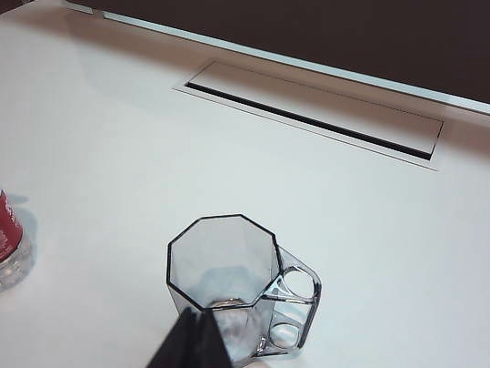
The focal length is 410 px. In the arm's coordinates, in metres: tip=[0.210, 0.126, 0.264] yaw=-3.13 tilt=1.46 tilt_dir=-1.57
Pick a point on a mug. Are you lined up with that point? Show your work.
Mug: at (228, 267)
Where the gripper would land, going straight down: below the picture
Gap right in the picture ~ 0.001 m
Gap up in the picture ~ 0.167 m
Picture right, in the arm's axes = (cos(yaw), sin(yaw)) = (cos(-3.13), sin(-3.13)) = (-1.000, -0.012)
Picture up, in the arm's axes = (-sin(yaw), cos(yaw)) = (0.012, -1.000)
Move = gap right * picture right + gap up * picture up = 0.001 * (-1.000, -0.012) + 0.167 * (0.012, -1.000) = (0.001, -0.167) m
New position = tip + move = (0.210, 0.126) + (0.001, -0.167) = (0.211, -0.041) m
Distance to move = sqrt(0.001**2 + (-0.167)**2) = 0.167 m
Lined up (within 0.02 m)? 0.167 >= 0.02, so no
